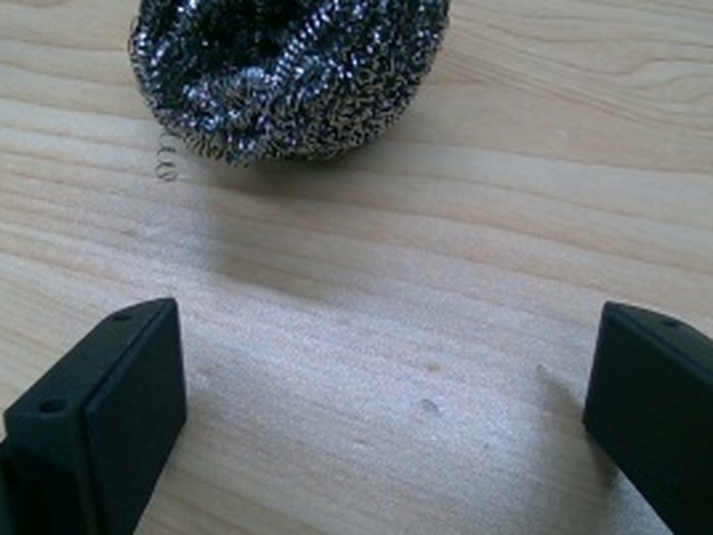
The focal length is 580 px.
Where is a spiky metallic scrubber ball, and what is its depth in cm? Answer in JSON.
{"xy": [280, 78], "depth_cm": 9.3}
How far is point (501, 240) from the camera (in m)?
0.12
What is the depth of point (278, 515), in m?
0.10
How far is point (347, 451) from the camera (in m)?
0.10
